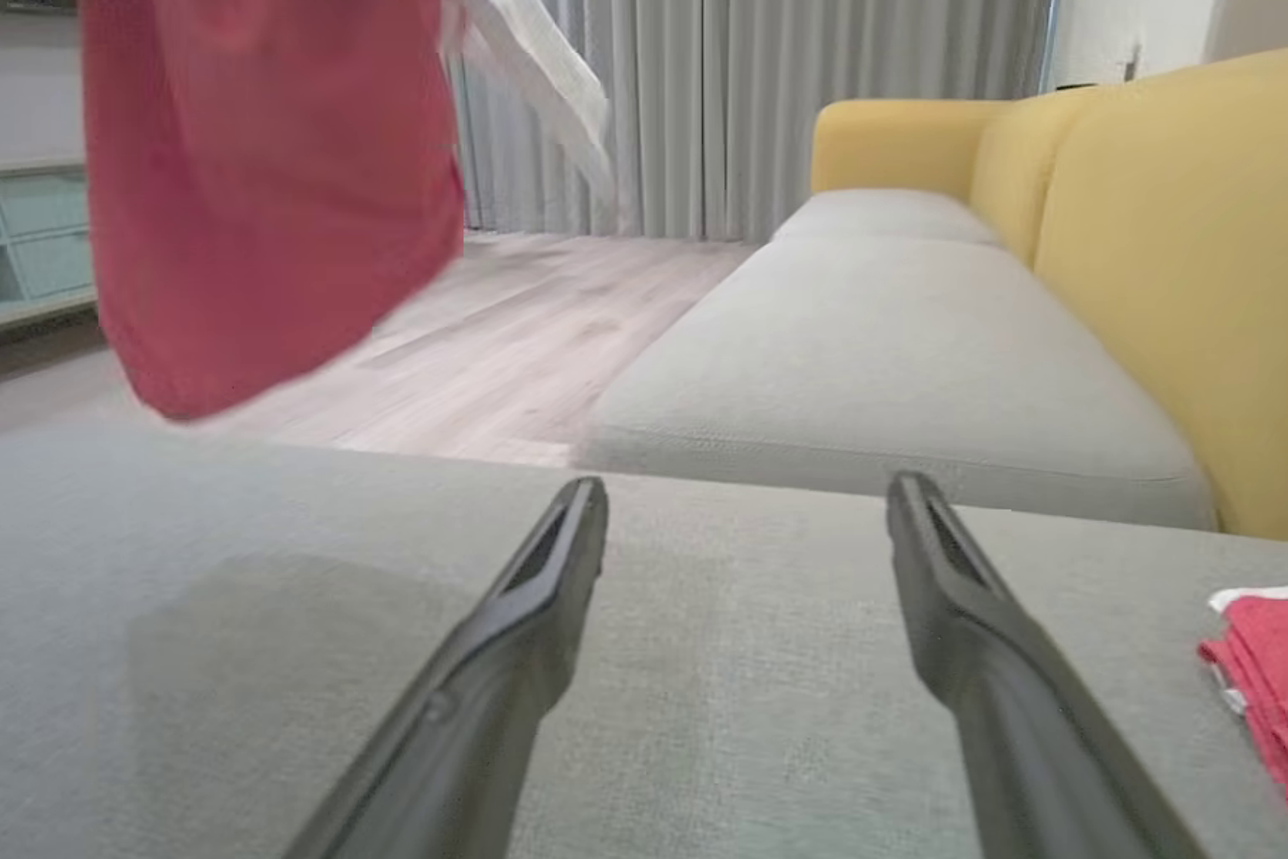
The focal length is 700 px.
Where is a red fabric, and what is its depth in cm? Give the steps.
Pixel: (277, 193)
Edges: (87, 146), (455, 132)
Apparent size = sqrt((455 - 87)^2 + (146 - 132)^2) = 368 px
True size: about 13.0 cm
Distance = focal length * true size / apparent size = 700 * 13.0 / 368 = 24.7 cm
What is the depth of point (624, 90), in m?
3.448
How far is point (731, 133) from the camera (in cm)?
345.0
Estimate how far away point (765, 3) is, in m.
3.211
